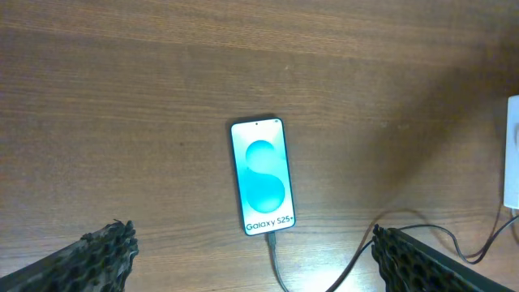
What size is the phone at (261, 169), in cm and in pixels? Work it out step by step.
Physical span ≈ 15.7 cm
Edges: (255, 120), (270, 231)
Apparent span = √((270 − 255)² + (231 − 120)²) = 112 px
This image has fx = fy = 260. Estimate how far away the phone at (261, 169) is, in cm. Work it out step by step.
Distance = focal length × physical span / apparent span = 260 × 15.7 / 112 = 36.4 cm
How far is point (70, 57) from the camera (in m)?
0.317
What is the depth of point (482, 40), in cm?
46.7
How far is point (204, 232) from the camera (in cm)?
35.9
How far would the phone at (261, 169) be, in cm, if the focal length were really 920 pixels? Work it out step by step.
Distance = focal length × physical span / apparent span = 920 × 15.7 / 112 = 129.0 cm
